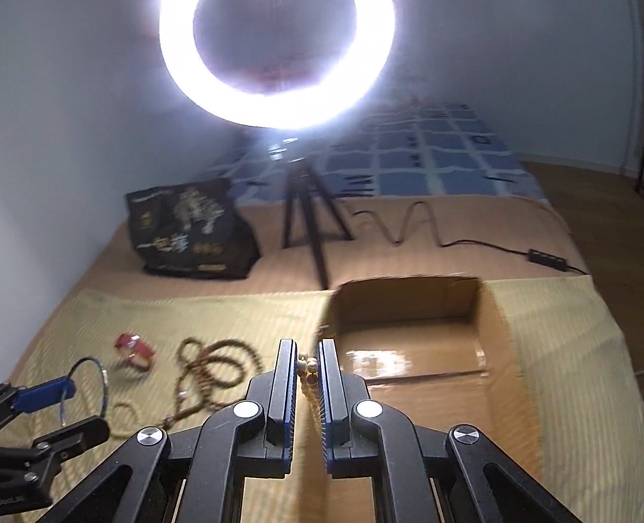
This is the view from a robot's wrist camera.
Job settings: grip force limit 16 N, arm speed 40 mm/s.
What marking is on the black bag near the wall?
Light-colored characters and a design
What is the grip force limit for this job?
16 N
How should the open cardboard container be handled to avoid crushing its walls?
Grip it gently by one edge
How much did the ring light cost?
Can't tell from the photo
Estimate the true distance between the spot at pixel (302, 266) and the spot at pixel (333, 188). I need it in inches. Return JSON.
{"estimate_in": 11.2}
